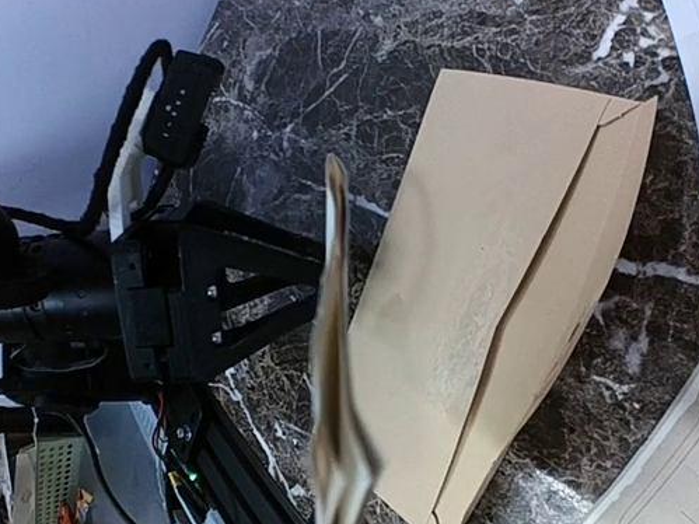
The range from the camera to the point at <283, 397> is 29.8 centimeters.
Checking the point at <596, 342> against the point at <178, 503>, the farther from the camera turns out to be the point at <178, 503>.
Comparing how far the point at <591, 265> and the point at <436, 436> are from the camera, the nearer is the point at <591, 265>.
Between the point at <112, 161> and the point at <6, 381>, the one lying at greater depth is the point at <6, 381>.
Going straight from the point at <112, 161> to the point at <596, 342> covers 21.3 centimeters.
